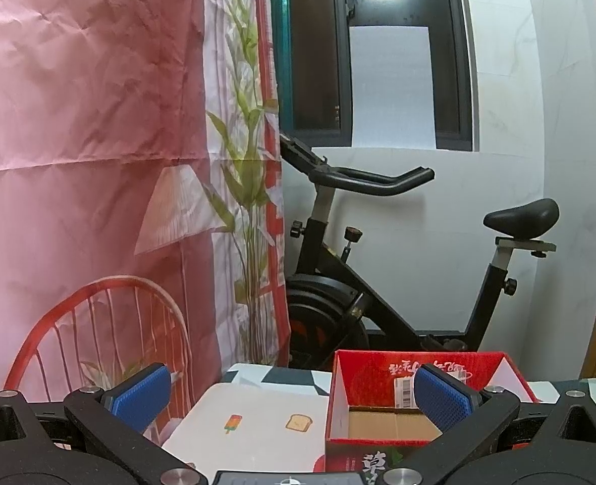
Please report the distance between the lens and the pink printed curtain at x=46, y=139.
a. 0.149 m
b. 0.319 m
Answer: b
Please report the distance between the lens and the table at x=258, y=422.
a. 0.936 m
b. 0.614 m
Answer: b
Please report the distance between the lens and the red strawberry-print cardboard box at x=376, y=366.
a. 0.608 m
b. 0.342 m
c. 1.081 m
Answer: a
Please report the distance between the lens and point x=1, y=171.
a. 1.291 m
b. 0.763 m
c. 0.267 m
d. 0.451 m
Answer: c
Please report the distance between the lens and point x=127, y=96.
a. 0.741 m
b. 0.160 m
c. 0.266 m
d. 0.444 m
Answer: d
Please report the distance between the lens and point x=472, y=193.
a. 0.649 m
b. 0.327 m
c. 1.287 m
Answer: c
